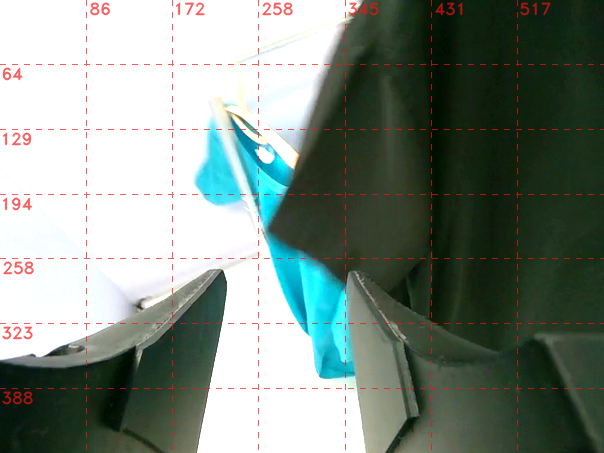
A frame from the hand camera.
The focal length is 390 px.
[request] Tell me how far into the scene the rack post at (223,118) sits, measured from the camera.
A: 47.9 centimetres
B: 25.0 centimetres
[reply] A
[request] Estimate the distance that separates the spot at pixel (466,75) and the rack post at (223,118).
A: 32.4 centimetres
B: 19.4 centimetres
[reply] A
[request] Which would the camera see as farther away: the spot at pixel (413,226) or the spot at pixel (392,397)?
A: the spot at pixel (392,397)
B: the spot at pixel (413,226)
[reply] B
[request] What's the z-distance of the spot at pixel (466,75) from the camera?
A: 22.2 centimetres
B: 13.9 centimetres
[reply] A
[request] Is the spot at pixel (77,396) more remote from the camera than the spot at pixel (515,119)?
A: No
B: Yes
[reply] A
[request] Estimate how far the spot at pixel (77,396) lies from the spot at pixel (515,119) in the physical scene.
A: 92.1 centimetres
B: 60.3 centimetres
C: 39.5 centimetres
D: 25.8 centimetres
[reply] D
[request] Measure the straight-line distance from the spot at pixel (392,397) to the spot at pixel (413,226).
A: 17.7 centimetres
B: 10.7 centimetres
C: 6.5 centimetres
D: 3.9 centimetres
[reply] A
